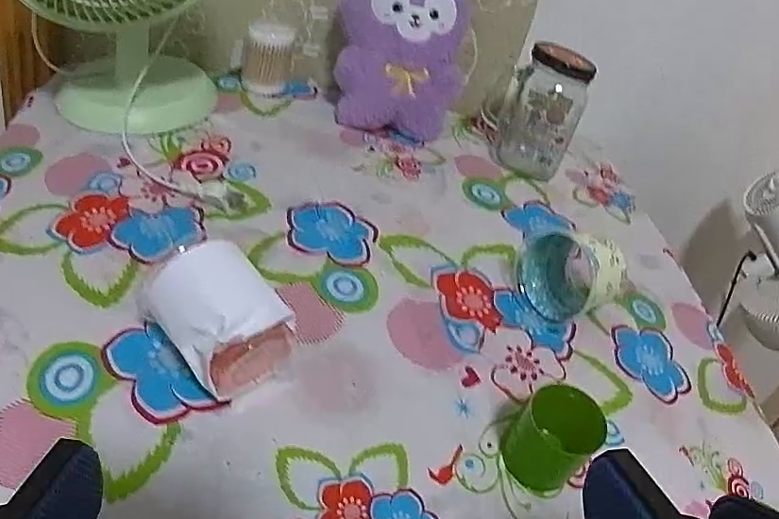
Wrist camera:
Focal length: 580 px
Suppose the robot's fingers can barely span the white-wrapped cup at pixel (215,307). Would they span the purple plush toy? no
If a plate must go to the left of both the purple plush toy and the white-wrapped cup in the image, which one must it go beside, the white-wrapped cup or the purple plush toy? the white-wrapped cup
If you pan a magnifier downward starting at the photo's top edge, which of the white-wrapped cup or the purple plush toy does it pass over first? the purple plush toy
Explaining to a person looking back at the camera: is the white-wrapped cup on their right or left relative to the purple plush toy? right
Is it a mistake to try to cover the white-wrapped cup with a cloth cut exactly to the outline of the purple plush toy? no
